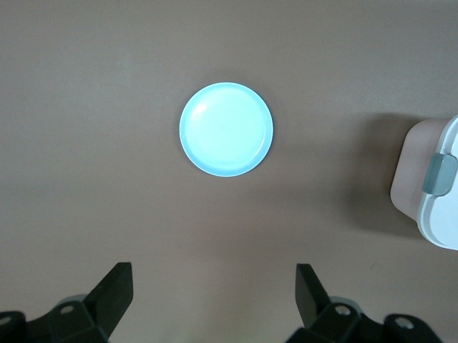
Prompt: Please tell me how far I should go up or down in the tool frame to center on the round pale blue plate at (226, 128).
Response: Up: 121 millimeters

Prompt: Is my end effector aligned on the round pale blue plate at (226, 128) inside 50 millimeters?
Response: No

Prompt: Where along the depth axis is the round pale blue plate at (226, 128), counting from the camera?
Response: Approximately 563 millimeters

